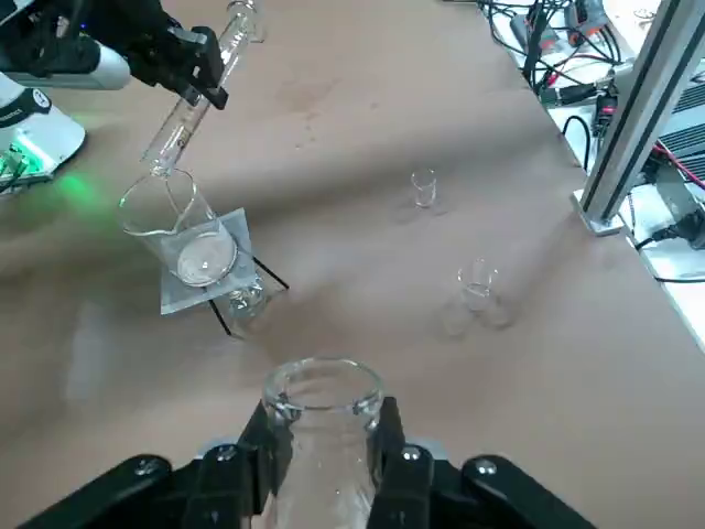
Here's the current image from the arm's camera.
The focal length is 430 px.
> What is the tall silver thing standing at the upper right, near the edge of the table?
It is a metal post.
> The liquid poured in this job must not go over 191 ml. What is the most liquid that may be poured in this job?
191 ml
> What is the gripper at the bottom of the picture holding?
A clear glass container
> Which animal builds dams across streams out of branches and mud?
The beaver
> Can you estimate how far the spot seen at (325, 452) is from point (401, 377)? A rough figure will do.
45 cm
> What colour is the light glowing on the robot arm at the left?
The light is green.
